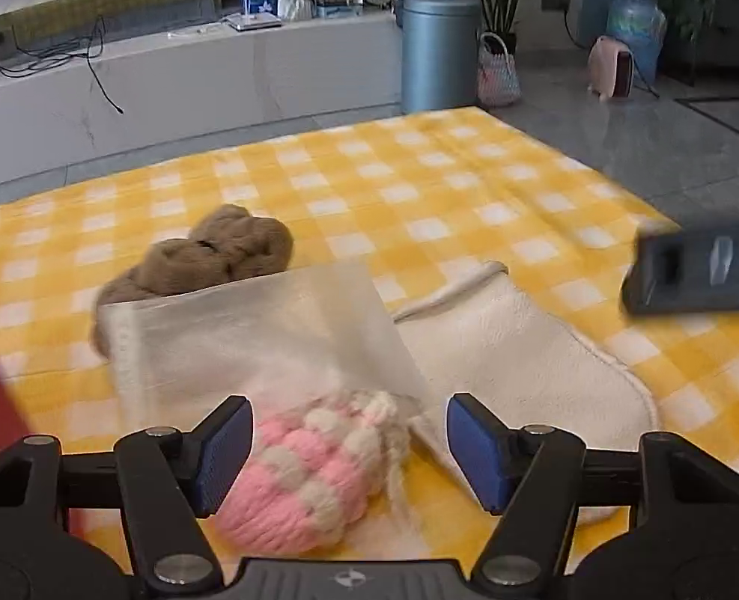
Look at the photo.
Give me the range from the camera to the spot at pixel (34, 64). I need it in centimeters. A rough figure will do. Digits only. 136
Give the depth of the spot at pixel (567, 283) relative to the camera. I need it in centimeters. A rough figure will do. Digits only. 35
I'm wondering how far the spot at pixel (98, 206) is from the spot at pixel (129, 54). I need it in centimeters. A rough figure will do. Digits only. 121
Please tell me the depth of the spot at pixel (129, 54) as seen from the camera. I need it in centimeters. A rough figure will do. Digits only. 138
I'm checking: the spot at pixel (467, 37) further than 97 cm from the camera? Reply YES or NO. YES.
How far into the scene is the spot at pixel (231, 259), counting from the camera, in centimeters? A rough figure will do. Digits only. 32
